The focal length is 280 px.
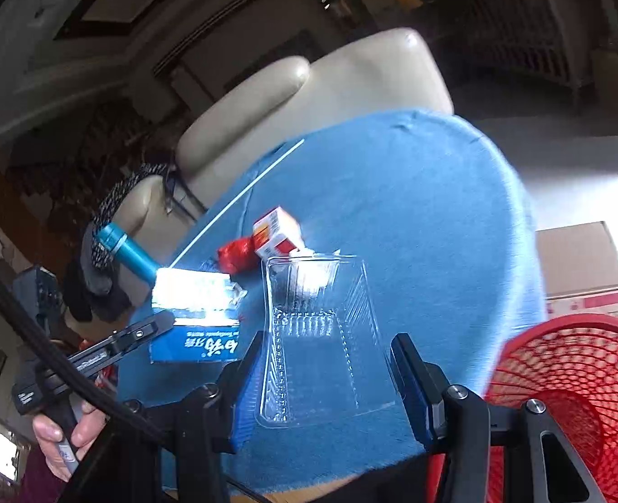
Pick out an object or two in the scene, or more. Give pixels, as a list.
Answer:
- clear plastic tray [320,343]
- red basket [597,397]

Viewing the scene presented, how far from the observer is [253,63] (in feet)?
12.308

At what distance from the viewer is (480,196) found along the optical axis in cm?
24.9

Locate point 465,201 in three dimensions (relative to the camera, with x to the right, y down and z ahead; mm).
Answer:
(164, -55, 259)

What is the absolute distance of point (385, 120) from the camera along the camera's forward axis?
53.3 cm

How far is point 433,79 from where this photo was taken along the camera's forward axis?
689 millimetres

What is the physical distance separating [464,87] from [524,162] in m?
1.310

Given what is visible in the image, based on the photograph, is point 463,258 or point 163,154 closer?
point 463,258

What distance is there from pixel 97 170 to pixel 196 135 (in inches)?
125.79

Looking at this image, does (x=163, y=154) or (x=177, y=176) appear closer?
(x=177, y=176)

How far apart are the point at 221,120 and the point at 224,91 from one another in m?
4.146

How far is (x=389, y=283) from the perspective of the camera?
25.2 centimetres

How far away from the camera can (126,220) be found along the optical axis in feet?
3.088

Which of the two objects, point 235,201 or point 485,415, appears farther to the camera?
point 235,201

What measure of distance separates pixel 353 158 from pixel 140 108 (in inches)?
207.74

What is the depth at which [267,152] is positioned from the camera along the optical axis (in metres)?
0.840

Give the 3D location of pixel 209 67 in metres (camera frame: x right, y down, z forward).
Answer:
(-1.721, -3.080, 3.730)

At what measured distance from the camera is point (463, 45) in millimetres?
1625
